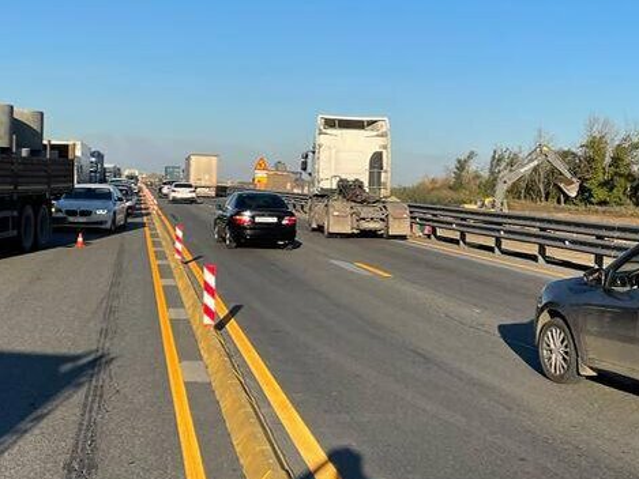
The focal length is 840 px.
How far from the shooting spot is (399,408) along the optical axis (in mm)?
6828

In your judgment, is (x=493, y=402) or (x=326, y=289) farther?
(x=326, y=289)

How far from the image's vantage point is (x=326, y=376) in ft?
26.0

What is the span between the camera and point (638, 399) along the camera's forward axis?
7.29m

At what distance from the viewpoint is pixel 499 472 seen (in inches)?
209

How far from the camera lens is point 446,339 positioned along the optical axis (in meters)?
9.99

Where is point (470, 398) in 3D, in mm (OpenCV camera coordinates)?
(1292, 1353, 7225)

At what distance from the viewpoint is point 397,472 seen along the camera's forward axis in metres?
5.27

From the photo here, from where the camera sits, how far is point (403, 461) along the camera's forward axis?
18.0 ft

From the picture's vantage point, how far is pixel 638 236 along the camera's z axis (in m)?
17.6

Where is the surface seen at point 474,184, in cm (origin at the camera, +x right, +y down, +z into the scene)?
(1177, -418, 6341)

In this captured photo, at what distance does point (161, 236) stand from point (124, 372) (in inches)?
728

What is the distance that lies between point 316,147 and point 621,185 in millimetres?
36897

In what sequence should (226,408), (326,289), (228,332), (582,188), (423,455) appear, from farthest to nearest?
(582,188)
(326,289)
(228,332)
(226,408)
(423,455)

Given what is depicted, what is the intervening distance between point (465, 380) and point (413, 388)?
0.64 metres

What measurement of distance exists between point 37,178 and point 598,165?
4724cm

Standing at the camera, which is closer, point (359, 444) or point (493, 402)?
point (359, 444)

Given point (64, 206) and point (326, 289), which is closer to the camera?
point (326, 289)

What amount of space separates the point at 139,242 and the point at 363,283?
1049 cm

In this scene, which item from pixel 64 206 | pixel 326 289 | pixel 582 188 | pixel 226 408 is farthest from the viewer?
pixel 582 188

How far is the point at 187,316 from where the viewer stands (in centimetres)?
1134

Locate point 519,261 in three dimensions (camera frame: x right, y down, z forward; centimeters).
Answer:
(513, 57, 2152)

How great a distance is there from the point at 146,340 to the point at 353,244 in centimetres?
1660
